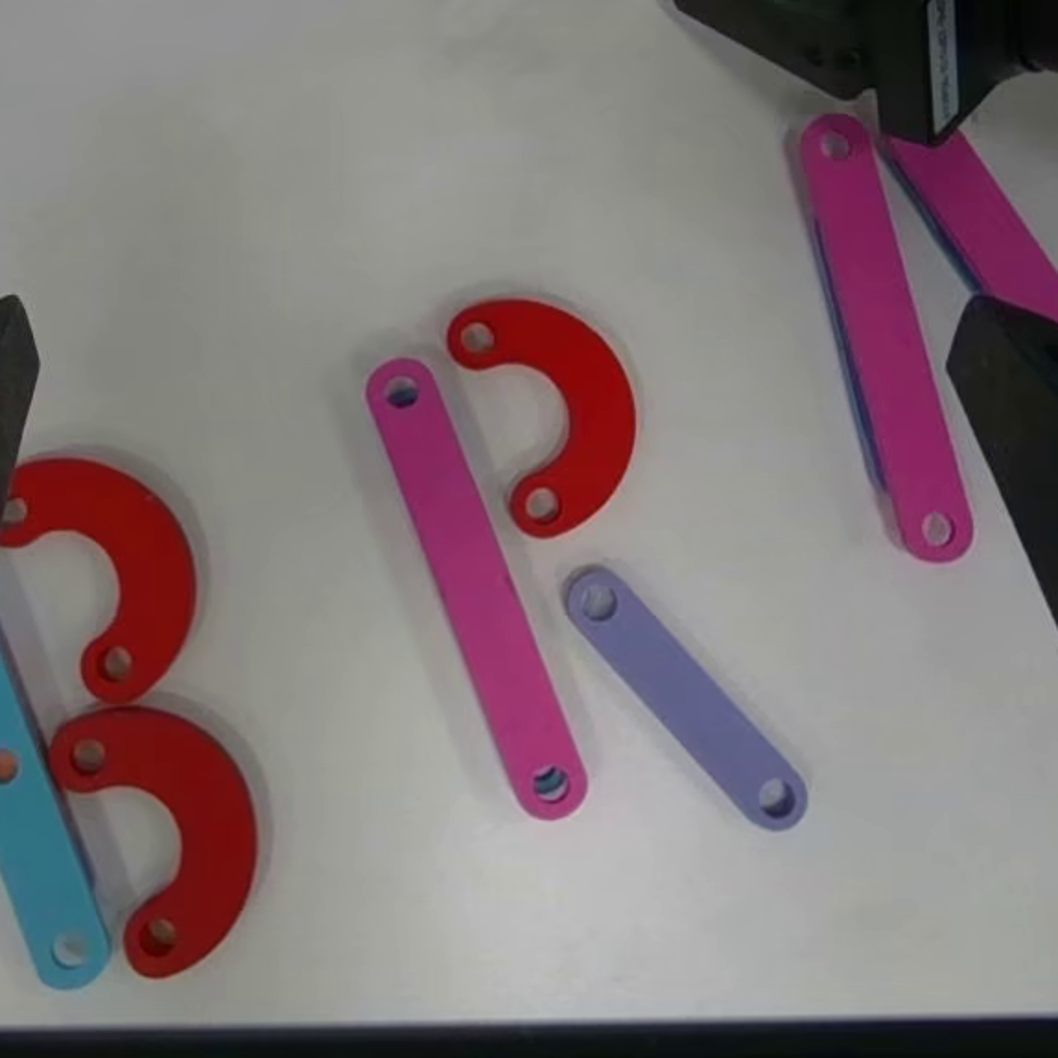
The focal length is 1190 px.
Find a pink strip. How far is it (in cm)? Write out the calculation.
Pixel: (399, 391)
Opposite edges: (391, 362), (562, 815)
Size in pixels = √((562 − 391)² + (815 − 362)²) = 484 px
Actual size ≈ 13.1 cm
Depth = focal length × actual size / size in pixels = 1190 × 13.1 / 484 = 32.2 cm
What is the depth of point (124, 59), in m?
0.353
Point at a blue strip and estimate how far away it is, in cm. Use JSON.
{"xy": [23, 815], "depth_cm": 31.0}
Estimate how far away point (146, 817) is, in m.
0.320
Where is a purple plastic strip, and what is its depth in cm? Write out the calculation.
Pixel: (620, 627)
Opposite edges: (573, 575), (796, 822)
Size in pixels = √((796 − 573)² + (822 − 575)²) = 333 px
Actual size ≈ 9.1 cm
Depth = focal length × actual size / size in pixels = 1190 × 9.1 / 333 = 32.5 cm
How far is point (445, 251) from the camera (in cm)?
34.6
